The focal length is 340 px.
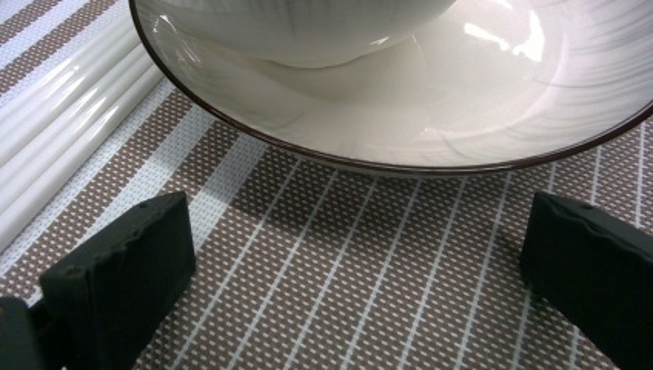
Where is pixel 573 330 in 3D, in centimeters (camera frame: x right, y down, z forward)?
(6.4, 3.8, 8.6)

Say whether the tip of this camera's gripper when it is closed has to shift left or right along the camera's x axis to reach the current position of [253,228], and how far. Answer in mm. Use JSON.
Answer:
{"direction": "left", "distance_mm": 30}

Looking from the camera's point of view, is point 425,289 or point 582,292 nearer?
point 582,292

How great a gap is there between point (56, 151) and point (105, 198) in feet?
0.081

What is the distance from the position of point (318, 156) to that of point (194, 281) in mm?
51

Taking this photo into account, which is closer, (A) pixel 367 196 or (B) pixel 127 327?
(B) pixel 127 327

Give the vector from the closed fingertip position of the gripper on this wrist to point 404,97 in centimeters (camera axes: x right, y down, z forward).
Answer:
(1.8, -3.6, 0.2)

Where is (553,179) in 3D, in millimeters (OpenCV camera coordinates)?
(73, -2, 107)

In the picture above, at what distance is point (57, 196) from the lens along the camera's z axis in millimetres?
105

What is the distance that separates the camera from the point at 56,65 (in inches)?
5.17

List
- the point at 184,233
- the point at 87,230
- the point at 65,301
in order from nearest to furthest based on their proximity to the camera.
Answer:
the point at 65,301
the point at 184,233
the point at 87,230

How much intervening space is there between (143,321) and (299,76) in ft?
0.290

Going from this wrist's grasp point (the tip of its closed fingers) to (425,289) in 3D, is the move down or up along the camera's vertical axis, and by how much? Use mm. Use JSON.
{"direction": "down", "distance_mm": 22}

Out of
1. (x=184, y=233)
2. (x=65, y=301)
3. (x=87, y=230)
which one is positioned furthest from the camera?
(x=87, y=230)

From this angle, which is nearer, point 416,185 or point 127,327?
point 127,327

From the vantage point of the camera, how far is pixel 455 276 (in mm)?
93

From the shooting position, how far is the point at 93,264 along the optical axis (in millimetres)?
55

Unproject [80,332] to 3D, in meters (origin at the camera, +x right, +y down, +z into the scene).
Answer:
(-0.040, 0.024, 0.055)

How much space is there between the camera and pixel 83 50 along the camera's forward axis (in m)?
0.131

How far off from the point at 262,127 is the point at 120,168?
55 millimetres

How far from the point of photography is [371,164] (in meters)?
0.072

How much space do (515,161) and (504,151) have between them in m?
0.018

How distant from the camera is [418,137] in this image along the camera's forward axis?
0.103m

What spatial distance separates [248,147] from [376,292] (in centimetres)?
6.2

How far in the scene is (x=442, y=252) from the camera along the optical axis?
9.6cm

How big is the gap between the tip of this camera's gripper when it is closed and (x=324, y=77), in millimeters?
47

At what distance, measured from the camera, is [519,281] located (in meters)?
0.092
